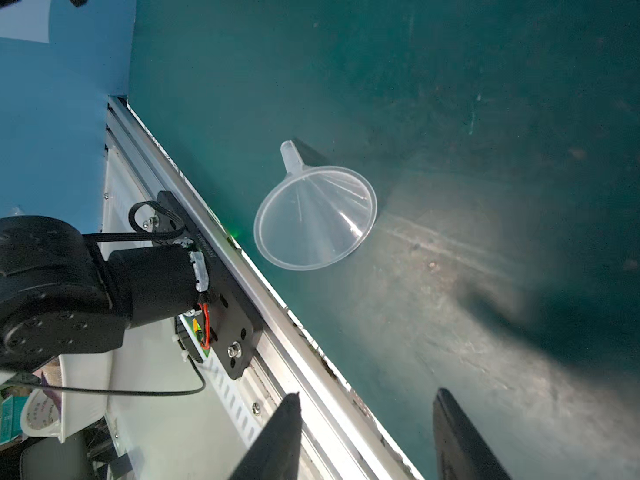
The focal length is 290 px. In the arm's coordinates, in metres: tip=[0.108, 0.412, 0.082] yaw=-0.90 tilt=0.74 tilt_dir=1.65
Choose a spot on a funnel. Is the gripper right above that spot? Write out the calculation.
Funnel: pixel (325, 194)
Where the gripper would land: (440, 336)
Error right in the image: about -0.058 m
Error up in the image: about 0.069 m
Image right, in the arm's axes = (cos(yaw), sin(yaw)) = (cos(-0.90), sin(-0.90)) = (0.622, -0.783)
Image up, in the arm's axes = (-sin(yaw), cos(yaw)) = (0.783, 0.622)
Move = error right * image right + error up * image up = -0.058 * (0.622, -0.783) + 0.069 * (0.783, 0.622) = (0.018, 0.088) m
New position = tip + move = (0.108, 0.412) + (0.018, 0.088) = (0.126, 0.500) m
Distance to move = sqrt(0.018^2 + 0.088^2) = 0.090 m
Lined up (within 0.02 m)? 0.090 >= 0.02, so no
